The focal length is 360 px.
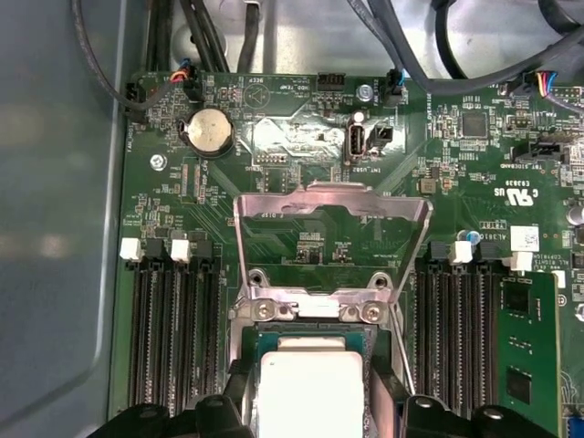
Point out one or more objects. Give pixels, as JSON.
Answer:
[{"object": "cpu cover", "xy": [265, 205]}]

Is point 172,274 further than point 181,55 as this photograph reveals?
No

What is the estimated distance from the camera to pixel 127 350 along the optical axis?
6.18 inches

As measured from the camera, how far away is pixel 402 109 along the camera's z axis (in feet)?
0.554

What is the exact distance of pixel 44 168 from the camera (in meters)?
0.116

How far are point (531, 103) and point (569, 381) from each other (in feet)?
0.419

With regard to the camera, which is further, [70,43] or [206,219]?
[206,219]

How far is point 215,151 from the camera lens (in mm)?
162

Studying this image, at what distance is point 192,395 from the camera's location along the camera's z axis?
0.155 m

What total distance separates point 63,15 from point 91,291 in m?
0.102

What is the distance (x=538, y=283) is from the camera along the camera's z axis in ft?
0.445

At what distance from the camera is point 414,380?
15.6cm

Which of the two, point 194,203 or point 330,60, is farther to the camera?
point 330,60

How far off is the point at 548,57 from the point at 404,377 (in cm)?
15.5

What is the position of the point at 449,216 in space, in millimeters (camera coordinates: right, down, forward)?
(73, -3, 165)

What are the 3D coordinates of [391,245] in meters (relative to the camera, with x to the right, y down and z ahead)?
(0.046, 0.010, 0.163)

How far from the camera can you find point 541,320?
0.438ft

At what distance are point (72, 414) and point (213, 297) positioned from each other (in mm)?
67
